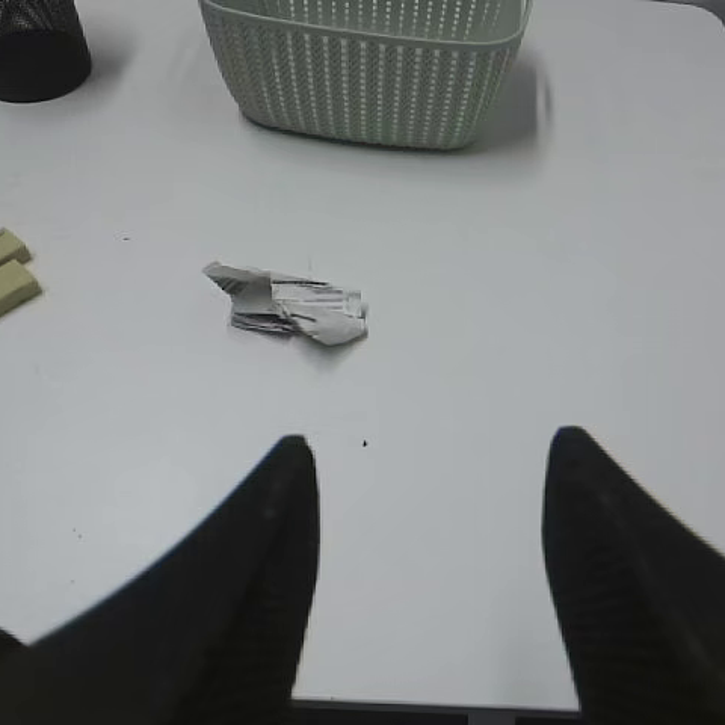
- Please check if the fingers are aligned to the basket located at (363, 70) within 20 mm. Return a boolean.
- False
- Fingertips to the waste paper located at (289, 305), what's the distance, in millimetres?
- 295 mm
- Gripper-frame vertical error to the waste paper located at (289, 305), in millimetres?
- Down by 78 mm
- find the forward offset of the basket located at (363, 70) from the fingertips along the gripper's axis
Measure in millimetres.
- 372 mm
